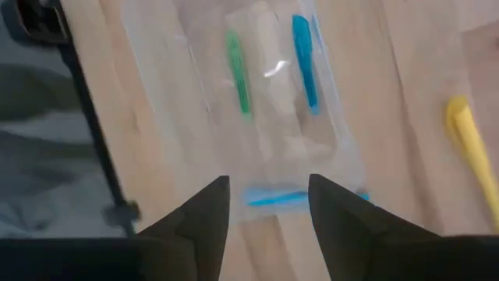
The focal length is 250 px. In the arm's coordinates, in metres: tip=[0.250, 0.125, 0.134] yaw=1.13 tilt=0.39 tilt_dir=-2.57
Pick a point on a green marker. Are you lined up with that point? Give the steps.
Green marker: at (238, 70)
Spot straight below the gripper: (307, 139)
Offset right in the image ≈ -0.070 m
Offset up in the image ≈ 0.067 m
Image right, in the arm's axes = (cos(yaw), sin(yaw)) = (cos(1.13), sin(1.13)) = (0.427, 0.904)
Image up, in the arm's axes = (-sin(yaw), cos(yaw)) = (-0.904, 0.427)
Move = offset right · image right + offset up · image up = -0.070 · (0.427, 0.904) + 0.067 · (-0.904, 0.427) = (-0.090, -0.035) m
Goal = tip + move = (0.250, 0.125) + (-0.090, -0.035) = (0.160, 0.090) m
Length of the move = √((-0.090)² + (-0.035)²) = 0.097 m
Lined up (within 0.02 m)? 0.097 ≥ 0.02, so no
